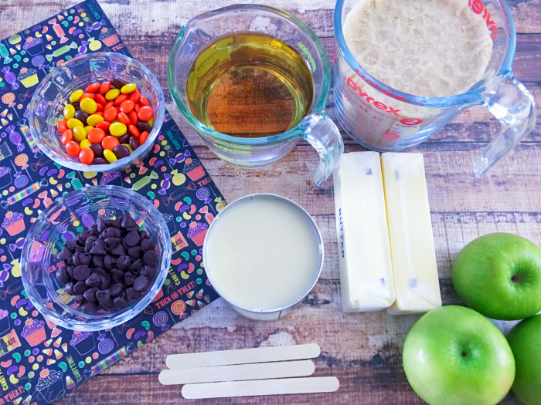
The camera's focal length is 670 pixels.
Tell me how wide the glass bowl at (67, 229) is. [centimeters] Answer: 10.1 cm
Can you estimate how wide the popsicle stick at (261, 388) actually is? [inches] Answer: 0.4 in
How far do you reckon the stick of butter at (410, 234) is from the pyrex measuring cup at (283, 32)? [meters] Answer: 0.173 m
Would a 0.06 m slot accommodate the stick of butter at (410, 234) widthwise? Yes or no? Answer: yes
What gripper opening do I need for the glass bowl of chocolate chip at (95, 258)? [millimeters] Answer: 109 mm
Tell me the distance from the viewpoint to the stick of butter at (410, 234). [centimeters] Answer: 47.5 cm
